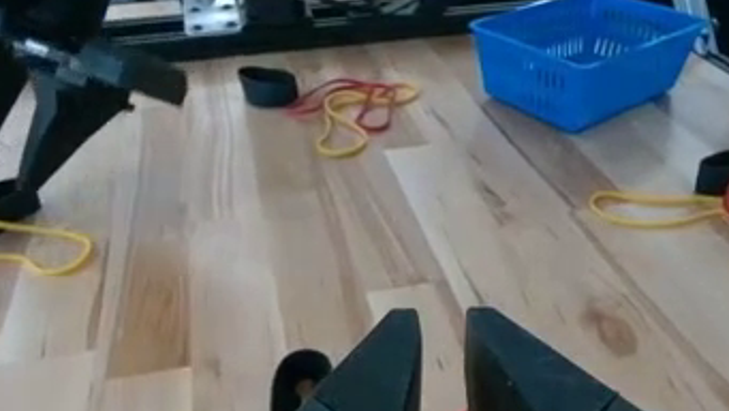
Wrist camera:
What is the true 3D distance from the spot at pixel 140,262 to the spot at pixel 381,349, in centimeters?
About 32.1 cm.
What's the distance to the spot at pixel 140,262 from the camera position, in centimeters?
About 38.3 cm.
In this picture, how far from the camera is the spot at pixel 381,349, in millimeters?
About 88 mm.
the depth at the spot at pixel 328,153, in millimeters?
About 478 mm.
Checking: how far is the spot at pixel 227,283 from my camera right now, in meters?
About 0.365 m.
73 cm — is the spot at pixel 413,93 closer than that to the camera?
Yes.
